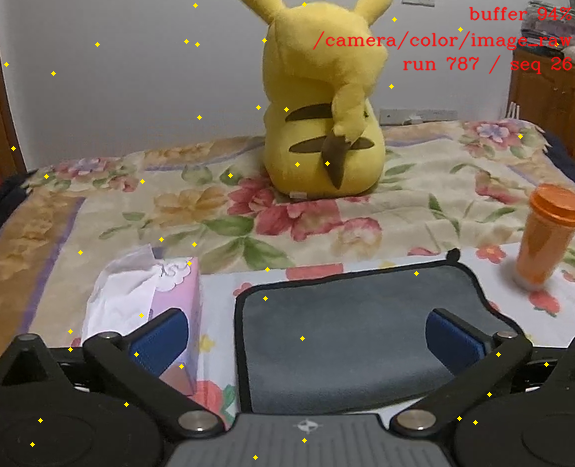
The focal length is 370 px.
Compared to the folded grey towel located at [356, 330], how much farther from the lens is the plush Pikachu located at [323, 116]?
229 mm
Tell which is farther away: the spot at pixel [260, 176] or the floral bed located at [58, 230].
The spot at pixel [260, 176]
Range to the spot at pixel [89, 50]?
1309 mm
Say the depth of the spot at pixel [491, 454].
45 mm
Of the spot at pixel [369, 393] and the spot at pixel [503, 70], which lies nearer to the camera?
The spot at pixel [369, 393]
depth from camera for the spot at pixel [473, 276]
439 mm
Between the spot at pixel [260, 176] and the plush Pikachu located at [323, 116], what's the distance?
207 mm
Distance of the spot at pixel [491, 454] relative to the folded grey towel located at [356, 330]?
346 mm
